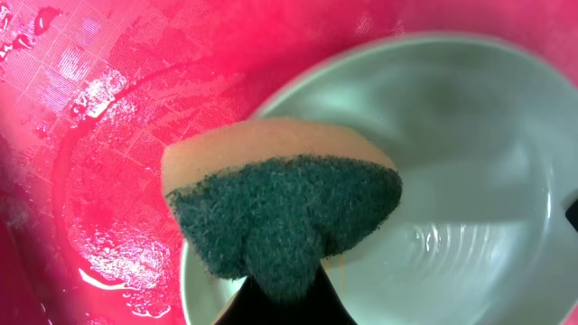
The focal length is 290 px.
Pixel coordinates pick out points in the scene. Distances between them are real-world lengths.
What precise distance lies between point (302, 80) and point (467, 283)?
0.406 feet

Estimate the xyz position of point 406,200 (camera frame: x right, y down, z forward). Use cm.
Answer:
(5.1, 1.6, 12.6)

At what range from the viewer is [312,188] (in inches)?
2.76

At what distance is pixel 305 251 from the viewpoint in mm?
71

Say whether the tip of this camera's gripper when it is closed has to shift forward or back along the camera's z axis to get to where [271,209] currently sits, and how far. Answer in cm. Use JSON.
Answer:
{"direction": "back", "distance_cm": 2.6}

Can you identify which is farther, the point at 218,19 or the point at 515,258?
the point at 515,258

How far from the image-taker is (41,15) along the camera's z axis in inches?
3.70

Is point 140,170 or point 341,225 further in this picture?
point 140,170

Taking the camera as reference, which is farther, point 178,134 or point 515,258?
point 515,258

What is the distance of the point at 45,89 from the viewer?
0.10 meters

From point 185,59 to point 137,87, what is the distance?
20mm

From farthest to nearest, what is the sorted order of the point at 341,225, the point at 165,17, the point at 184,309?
the point at 184,309
the point at 165,17
the point at 341,225

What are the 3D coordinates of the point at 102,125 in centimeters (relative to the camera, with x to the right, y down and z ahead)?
(-6.8, -1.4, 10.6)

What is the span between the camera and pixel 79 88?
0.333 feet

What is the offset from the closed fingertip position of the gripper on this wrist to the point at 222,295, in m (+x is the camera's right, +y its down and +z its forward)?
(-0.028, 0.024, 0.032)

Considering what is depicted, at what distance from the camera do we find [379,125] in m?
0.12

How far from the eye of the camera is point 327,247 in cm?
7.8

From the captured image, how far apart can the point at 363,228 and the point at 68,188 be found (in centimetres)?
10.9

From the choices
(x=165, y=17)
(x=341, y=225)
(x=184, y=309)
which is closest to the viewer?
(x=341, y=225)

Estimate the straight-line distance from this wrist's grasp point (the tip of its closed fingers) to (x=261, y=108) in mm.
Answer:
58

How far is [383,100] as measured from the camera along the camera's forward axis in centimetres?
11.3

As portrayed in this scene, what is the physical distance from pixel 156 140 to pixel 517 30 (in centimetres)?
15.1

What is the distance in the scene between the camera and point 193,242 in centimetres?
7.0

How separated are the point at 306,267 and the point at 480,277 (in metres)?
0.12

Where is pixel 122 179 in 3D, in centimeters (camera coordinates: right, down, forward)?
(-6.5, 0.6, 11.3)

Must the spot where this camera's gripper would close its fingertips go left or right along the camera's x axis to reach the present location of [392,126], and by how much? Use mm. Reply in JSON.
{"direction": "right", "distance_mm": 42}

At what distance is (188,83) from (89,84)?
3.3cm
